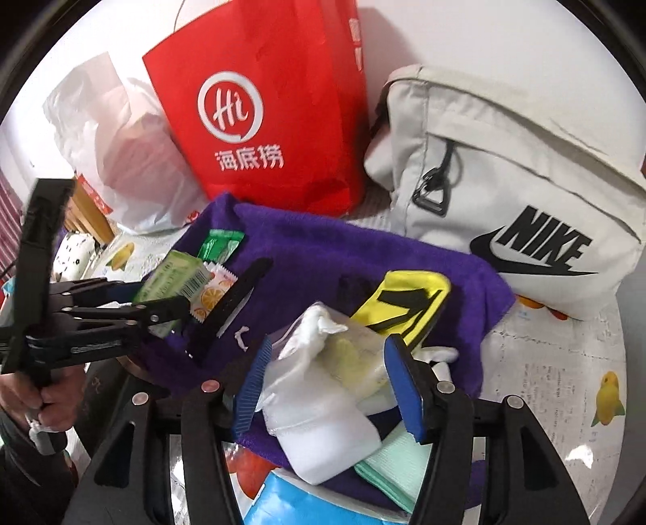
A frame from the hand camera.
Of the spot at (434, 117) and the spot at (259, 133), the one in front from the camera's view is the spot at (434, 117).
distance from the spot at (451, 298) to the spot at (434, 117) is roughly 6.0 inches
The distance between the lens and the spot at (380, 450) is 5.1 inches.
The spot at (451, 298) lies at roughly 7.7 inches from the camera.
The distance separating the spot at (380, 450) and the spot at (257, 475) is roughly 4.1 inches.
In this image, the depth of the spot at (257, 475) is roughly 5.7 inches.
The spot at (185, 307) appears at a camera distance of 7.0 inches.
